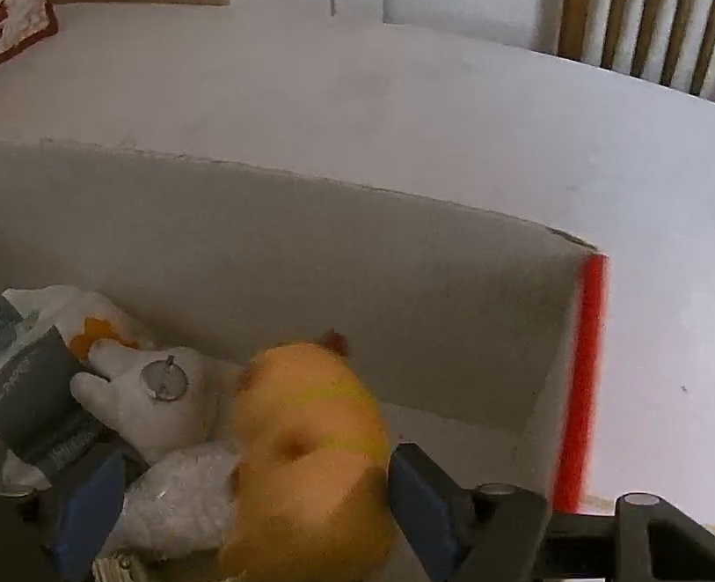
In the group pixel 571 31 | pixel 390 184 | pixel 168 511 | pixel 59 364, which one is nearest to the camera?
pixel 168 511

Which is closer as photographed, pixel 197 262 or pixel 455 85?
pixel 197 262

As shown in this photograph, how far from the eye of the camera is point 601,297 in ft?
0.55

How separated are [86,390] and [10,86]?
1.037 feet

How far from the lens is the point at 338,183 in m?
0.19

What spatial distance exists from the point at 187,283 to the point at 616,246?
215mm

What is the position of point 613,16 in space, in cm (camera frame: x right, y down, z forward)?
(39.5, -40.4, 87.6)

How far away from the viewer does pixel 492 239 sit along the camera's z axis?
184 millimetres

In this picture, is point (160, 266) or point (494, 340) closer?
point (494, 340)

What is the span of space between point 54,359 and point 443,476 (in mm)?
166

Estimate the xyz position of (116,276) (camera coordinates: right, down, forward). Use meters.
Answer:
(-0.096, -0.006, 0.251)

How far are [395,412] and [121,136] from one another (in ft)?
0.81

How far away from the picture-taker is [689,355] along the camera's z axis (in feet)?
0.93

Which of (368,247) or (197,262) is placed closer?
(368,247)

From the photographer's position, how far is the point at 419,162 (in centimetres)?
36.0

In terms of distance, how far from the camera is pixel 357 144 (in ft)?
1.21

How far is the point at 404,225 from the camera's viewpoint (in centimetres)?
19.2

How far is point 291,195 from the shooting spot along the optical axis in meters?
0.20

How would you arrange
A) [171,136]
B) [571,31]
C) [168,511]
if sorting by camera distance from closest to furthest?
1. [168,511]
2. [171,136]
3. [571,31]

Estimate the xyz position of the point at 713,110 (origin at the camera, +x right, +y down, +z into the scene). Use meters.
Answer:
(0.251, -0.123, 0.398)

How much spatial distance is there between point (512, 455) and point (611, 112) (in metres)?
0.25

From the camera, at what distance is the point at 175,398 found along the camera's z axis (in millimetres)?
234

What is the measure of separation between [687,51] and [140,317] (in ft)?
3.17
